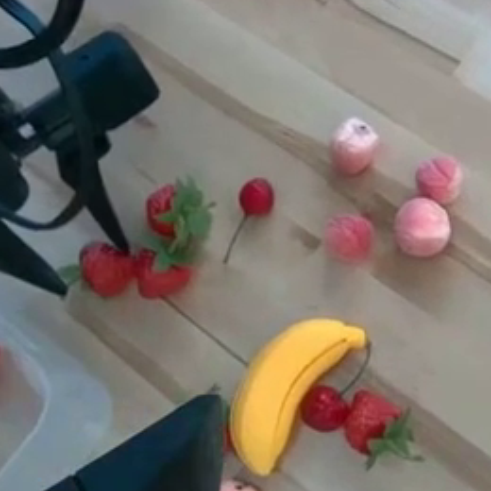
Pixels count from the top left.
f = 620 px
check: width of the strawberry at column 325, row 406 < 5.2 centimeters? Yes
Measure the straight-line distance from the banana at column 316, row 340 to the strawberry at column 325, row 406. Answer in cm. Around 4 centimeters.
